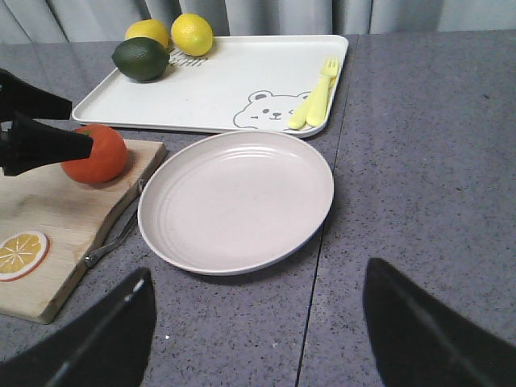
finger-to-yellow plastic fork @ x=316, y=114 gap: 406 mm
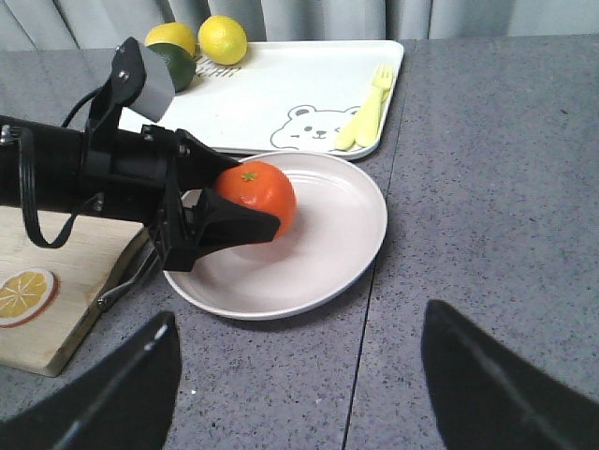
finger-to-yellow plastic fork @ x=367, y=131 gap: 407 mm
